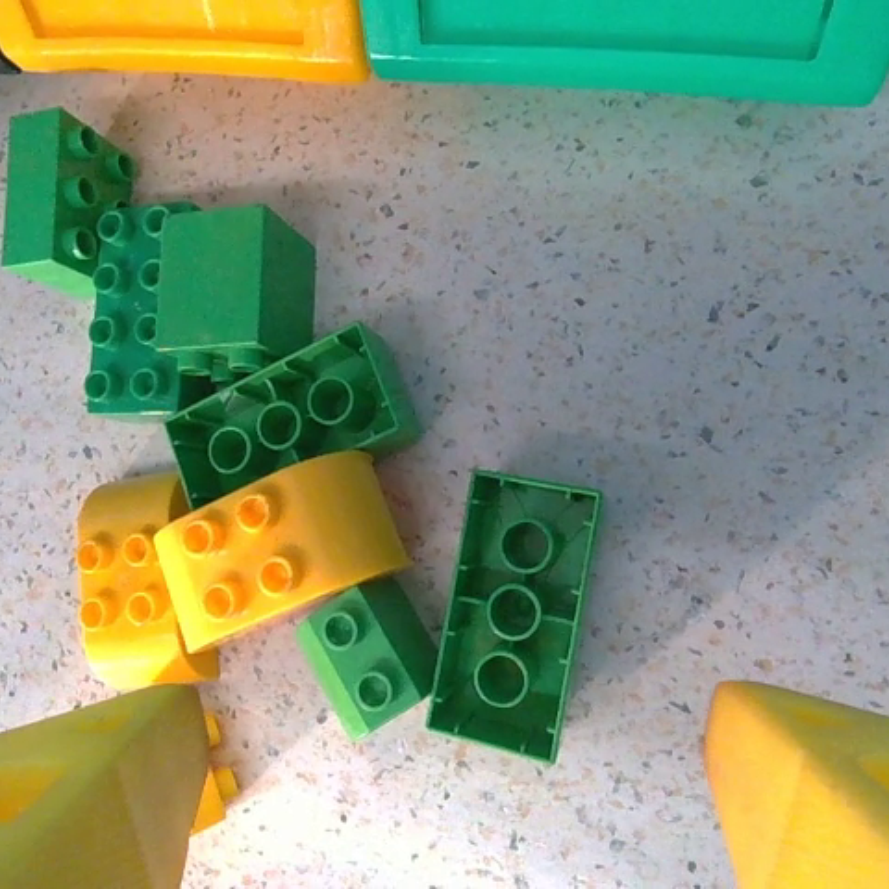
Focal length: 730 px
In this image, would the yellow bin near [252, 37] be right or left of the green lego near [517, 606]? Left
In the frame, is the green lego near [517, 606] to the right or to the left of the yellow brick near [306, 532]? Right
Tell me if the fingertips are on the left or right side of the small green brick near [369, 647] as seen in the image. Right
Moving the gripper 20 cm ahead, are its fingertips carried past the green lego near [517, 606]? Yes
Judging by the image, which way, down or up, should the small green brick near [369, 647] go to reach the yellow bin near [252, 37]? Up
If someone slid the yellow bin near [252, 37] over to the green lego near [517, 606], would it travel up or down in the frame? Down
